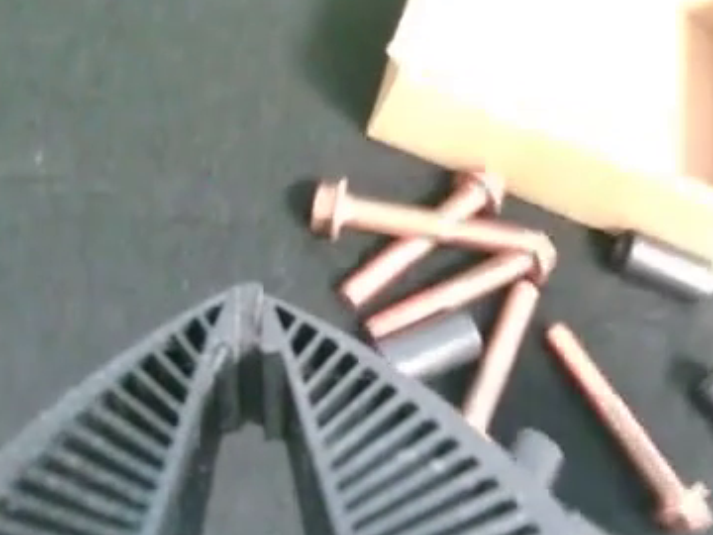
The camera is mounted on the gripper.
In this image, the depth of pixel <331, 119> is roughly 32.6 centimeters.
Of pixel <408, 304> and pixel <644, 125>, the more remote from the camera is pixel <644, 125>.
The depth of the bolts at <416, 218> is 30.1 centimeters.
